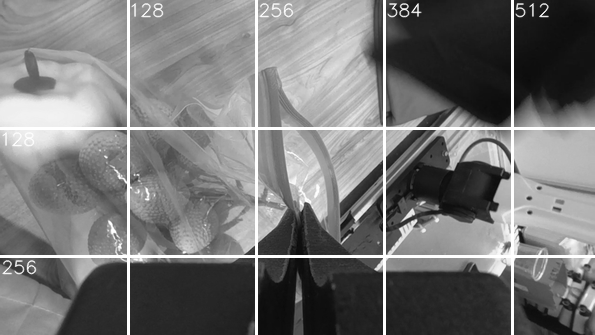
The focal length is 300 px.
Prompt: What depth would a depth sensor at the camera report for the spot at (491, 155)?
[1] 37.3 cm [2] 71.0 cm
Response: 2

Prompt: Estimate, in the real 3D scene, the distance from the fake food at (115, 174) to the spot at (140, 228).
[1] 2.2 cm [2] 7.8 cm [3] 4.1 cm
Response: 3

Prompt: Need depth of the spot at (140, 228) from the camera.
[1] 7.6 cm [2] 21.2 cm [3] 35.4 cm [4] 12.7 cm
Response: 2

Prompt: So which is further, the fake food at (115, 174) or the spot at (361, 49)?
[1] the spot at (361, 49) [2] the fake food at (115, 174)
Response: 1

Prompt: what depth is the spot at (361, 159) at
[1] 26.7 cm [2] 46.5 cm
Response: 2

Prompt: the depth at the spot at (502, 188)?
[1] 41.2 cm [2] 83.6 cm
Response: 1

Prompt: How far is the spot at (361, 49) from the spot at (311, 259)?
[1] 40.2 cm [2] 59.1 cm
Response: 1

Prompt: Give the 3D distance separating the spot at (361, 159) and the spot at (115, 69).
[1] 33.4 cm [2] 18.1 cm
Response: 1

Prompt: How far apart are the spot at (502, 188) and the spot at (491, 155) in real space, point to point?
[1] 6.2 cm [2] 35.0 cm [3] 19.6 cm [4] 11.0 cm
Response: 2

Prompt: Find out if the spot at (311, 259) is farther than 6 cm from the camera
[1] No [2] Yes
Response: 2

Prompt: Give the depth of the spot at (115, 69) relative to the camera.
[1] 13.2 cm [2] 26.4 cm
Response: 2

